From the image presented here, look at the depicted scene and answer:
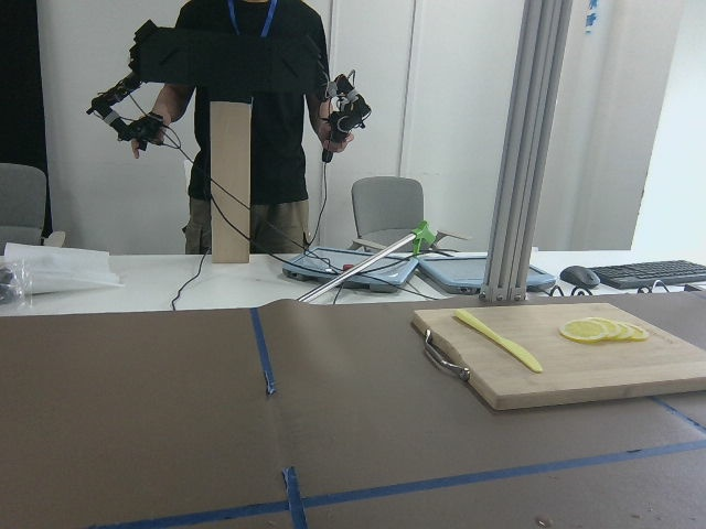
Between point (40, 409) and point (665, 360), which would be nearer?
point (40, 409)

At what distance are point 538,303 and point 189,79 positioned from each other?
895 millimetres

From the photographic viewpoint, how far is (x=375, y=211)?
233.7 centimetres

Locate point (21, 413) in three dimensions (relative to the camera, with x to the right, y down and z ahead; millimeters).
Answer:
(-295, 130, 454)

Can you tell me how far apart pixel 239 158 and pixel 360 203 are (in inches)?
42.93

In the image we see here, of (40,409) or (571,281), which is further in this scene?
(571,281)

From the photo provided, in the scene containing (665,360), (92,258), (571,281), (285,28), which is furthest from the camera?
(285,28)

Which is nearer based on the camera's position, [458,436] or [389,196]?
[458,436]

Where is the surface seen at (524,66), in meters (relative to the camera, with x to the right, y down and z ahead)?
(0.236, -0.277, 0.707)

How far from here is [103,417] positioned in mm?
458

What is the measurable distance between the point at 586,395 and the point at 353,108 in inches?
39.49

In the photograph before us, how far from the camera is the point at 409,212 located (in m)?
2.436

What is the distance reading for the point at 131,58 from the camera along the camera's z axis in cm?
113.2

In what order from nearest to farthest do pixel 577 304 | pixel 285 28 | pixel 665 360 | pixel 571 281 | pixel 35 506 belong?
pixel 35 506, pixel 665 360, pixel 577 304, pixel 571 281, pixel 285 28

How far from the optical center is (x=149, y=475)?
390 mm

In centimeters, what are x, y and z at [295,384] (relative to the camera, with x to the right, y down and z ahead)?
(-6.1, 12.2, 53.4)

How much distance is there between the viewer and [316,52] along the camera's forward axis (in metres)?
1.245

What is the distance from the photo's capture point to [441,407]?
508mm

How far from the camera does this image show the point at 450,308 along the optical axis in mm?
769

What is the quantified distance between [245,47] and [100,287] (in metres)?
0.622

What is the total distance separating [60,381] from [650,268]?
4.869ft

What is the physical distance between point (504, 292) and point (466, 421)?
36.2 centimetres

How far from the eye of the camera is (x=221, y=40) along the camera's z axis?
1154 mm
